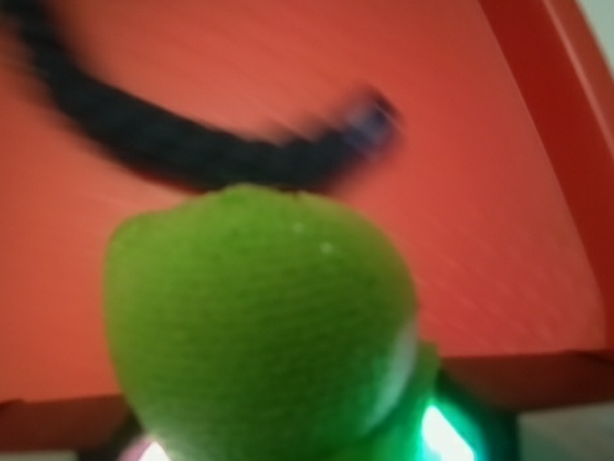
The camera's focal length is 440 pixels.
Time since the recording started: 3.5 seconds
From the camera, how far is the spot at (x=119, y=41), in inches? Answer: 5.1 in
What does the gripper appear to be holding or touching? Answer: It appears to be holding a rounded green object.
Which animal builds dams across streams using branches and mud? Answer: The beaver
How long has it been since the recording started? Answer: It has been 3.5 seconds since the recording started.
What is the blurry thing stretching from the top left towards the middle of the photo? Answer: A dark, rope-like strip
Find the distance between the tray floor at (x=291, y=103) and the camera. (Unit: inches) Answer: 5.2 in
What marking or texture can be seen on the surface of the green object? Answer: It has fine ridged lines running across it.
